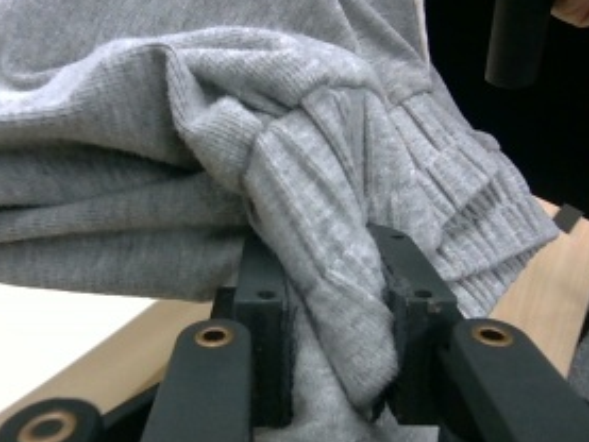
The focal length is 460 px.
the camera and the spot at <517, 5> more than 460 mm apart? no
the camera and the spot at <522, 307> more than 800 mm apart? no
the camera and the spot at <103, 88> more than 39 mm apart? yes
the camera and the spot at <545, 368> more than 41 mm apart? yes
the camera and the spot at <209, 332> more than 40 mm apart? yes
